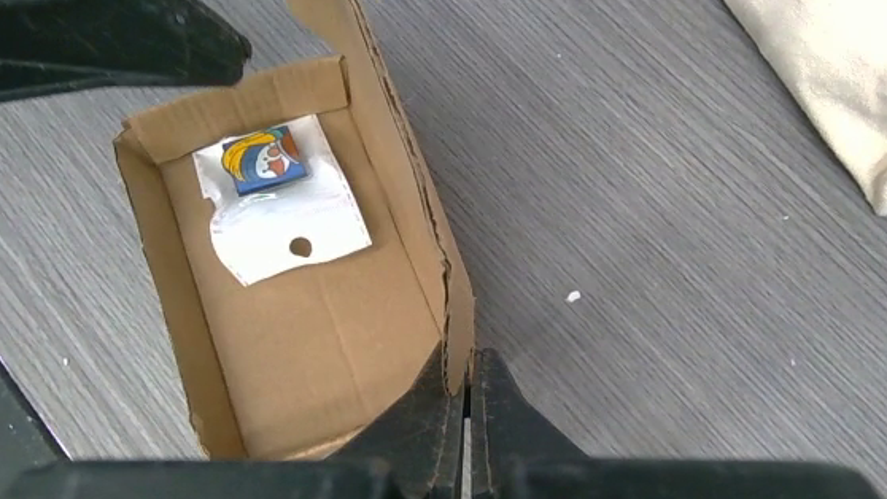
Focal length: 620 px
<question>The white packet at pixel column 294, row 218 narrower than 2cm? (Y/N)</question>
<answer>N</answer>
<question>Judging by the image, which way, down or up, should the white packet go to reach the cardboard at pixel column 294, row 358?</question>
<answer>down</answer>
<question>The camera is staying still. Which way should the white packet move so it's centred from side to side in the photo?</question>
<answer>right</answer>
